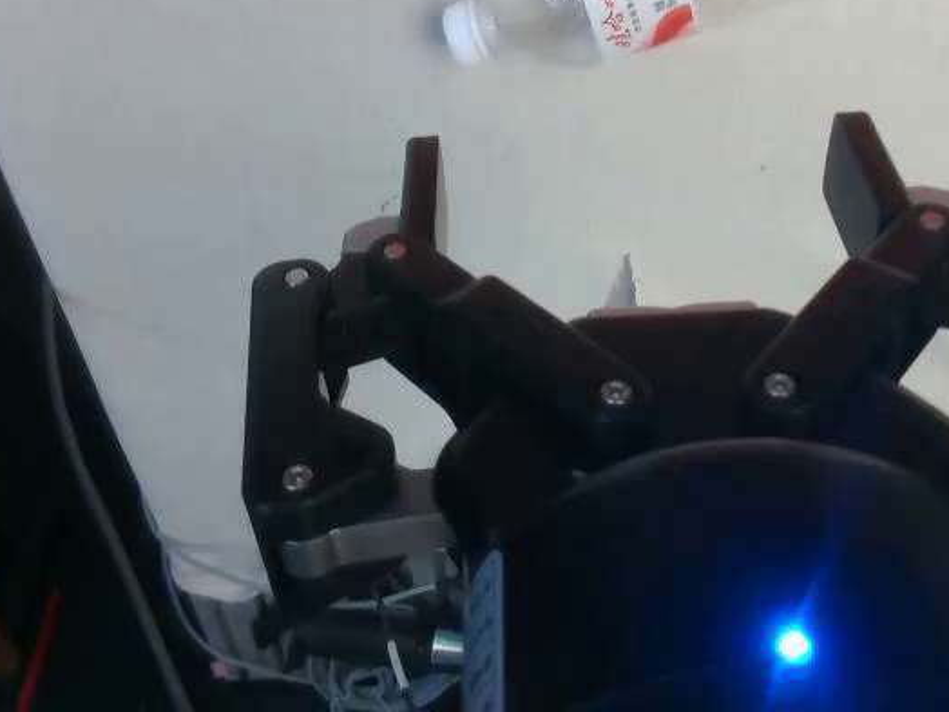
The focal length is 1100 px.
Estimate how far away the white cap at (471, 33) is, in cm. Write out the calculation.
Real span ≈ 3.1 cm
Endpoints: (460, 0), (480, 60)
Span in the image = √((480 − 460)² + (60 − 0)²) = 63 px
Depth = focal length × real span ÷ span in the image = 1100 × 3.1 ÷ 63 = 54.1 cm
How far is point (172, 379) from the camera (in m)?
0.779
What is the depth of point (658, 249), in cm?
70.1
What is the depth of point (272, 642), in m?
1.008
